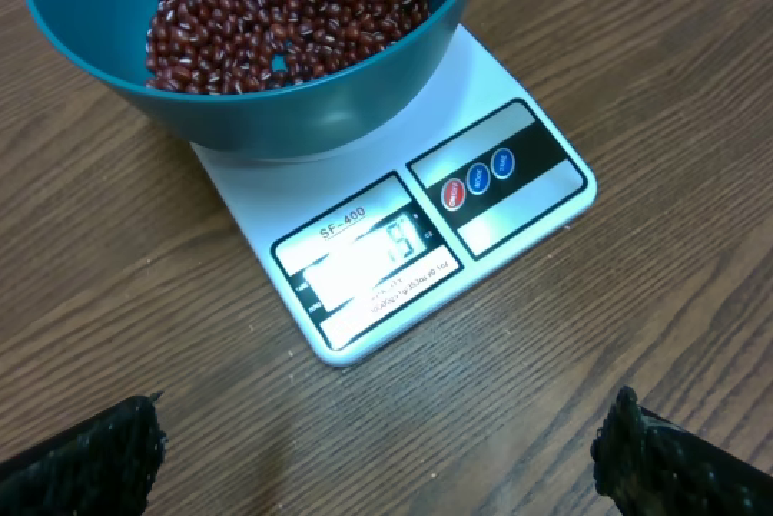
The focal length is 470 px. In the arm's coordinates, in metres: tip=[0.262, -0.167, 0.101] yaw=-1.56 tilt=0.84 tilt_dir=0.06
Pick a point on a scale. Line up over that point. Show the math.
Scale: at (510, 228)
Spot straight below the gripper: (397, 437)
Offset right in the image ≈ 0.051 m
Offset up in the image ≈ 0.087 m
Image right, in the arm's axes = (cos(yaw), sin(yaw)) = (cos(-1.56), sin(-1.56)) = (0.011, -1.000)
Image up, in the arm's axes = (-sin(yaw), cos(yaw)) = (1.000, 0.011)
Move = offset right × image right + offset up × image up = 0.051 × (0.011, -1.000) + 0.087 × (1.000, 0.011) = (0.088, -0.050) m
Target = tip + move = (0.262, -0.167) + (0.088, -0.050) = (0.350, -0.217) m
Distance to move = √(0.088² + (-0.050)²) = 0.101 m
Lined up already (within 0.02 m)? 0.101 ≥ 0.02, so no
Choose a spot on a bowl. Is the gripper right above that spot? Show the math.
Bowl: at (272, 122)
Spot straight below the gripper: (397, 437)
Offset right in the image ≈ -0.038 m
Offset up in the image ≈ 0.092 m
Image right, in the arm's axes = (cos(yaw), sin(yaw)) = (cos(-1.56), sin(-1.56)) = (0.011, -1.000)
Image up, in the arm's axes = (-sin(yaw), cos(yaw)) = (1.000, 0.011)
Move = offset right × image right + offset up × image up = -0.038 × (0.011, -1.000) + 0.092 × (1.000, 0.011) = (0.092, 0.039) m
Target = tip + move = (0.262, -0.167) + (0.092, 0.039) = (0.354, -0.128) m
Distance to move = √(0.092² + 0.039²) = 0.100 m
Lined up (within 0.02 m)? 0.100 ≥ 0.02, so no
